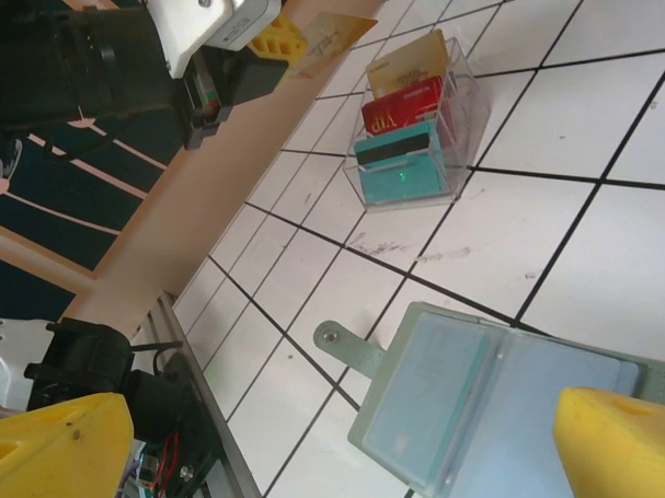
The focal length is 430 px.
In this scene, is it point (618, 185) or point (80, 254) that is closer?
point (618, 185)

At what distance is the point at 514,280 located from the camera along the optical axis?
0.26 meters

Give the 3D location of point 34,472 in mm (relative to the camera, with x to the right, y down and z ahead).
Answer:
(-46, 34, 65)

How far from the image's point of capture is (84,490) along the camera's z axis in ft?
0.25

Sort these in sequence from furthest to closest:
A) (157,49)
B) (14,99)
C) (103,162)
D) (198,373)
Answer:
(103,162) > (198,373) > (157,49) > (14,99)

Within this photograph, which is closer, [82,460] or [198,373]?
[82,460]

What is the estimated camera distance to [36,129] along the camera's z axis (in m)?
0.24

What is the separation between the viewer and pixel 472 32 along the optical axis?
452mm

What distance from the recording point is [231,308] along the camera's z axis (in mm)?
514

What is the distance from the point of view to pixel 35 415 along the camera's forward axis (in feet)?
0.26

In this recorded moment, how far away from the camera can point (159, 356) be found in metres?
0.59

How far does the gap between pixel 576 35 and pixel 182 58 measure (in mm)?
298

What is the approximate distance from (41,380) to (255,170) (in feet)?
1.54

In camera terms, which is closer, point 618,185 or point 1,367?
point 618,185

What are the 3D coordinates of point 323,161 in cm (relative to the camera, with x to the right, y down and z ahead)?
(-1.1, -11.0, 54.8)

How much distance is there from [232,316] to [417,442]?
1.013ft

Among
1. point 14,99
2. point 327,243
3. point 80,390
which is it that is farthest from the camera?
point 327,243

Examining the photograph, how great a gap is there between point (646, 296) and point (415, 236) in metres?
0.17

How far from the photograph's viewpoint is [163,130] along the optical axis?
668 millimetres

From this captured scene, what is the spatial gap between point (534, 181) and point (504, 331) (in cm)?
11.2

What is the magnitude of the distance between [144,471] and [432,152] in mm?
403

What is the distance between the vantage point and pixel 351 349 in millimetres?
305

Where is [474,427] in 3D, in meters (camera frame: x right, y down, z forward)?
(0.074, 0.093, 0.224)
